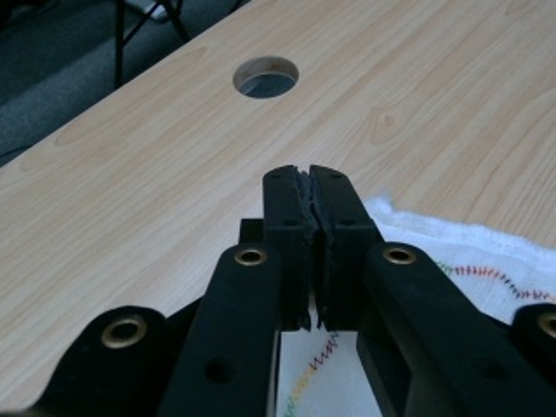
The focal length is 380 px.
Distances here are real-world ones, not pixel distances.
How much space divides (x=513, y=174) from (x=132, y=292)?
8.80 inches

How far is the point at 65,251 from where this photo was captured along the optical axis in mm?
215

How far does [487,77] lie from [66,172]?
29.6 cm

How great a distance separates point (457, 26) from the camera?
0.299 meters

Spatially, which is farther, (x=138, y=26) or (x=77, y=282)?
(x=138, y=26)

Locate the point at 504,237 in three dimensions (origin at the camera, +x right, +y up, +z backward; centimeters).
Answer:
(11.6, -1.5, -19.2)

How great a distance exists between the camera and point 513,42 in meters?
0.284

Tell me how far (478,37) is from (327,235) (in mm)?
285

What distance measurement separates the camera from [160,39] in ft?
4.816

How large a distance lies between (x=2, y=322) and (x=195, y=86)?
0.643 feet

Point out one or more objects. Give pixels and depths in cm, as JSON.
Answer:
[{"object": "cloth", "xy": [534, 261], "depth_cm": 18.4}]

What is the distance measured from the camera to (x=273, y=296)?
0.215 ft

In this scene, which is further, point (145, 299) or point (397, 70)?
point (397, 70)

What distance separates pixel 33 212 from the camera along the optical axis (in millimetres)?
233

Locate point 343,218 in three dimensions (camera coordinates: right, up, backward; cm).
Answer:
(1.5, -0.2, -8.6)

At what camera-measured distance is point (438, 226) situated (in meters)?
0.198

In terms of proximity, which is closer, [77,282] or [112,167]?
[77,282]

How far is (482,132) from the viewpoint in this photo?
23.7 centimetres
